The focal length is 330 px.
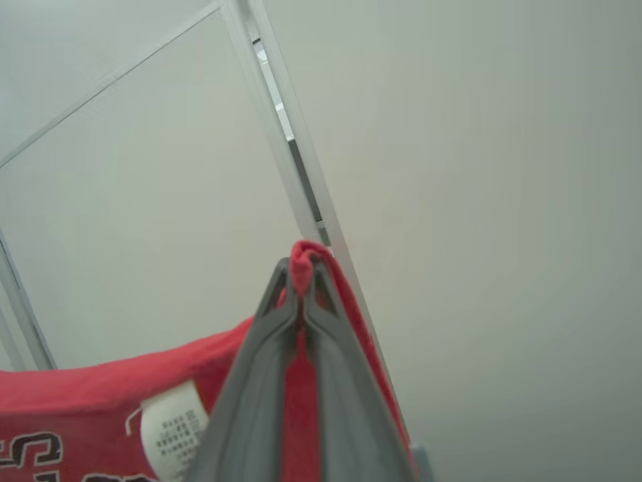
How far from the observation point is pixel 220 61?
67.2 cm

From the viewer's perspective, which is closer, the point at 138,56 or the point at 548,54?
the point at 548,54

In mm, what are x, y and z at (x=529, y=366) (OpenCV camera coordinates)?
(381, 230, 635)

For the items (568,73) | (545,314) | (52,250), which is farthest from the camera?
(52,250)

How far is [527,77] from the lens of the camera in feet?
1.818

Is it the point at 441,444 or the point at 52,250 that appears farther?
the point at 52,250

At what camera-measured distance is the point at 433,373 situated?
0.693 meters

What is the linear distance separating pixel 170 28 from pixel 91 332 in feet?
2.931

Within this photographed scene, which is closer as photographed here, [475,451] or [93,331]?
[475,451]

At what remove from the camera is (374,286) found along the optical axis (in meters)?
0.697

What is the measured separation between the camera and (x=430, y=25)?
577mm

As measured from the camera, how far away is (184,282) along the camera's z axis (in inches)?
32.12

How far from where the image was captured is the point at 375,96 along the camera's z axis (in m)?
0.625

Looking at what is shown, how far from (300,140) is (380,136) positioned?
0.521 ft

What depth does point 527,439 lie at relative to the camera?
0.659m

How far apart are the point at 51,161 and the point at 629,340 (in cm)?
138.8

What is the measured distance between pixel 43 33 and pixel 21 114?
0.238 m

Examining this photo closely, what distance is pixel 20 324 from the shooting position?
91.1cm

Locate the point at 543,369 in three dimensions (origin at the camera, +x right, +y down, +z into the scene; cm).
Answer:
(40.2, 23.4, 62.9)

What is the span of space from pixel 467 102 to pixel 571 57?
0.156 metres

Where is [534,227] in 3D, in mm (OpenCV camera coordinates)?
(363, -22, 594)

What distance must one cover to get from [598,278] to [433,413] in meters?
0.395

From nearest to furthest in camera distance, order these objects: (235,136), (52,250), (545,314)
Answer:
(545,314) < (235,136) < (52,250)
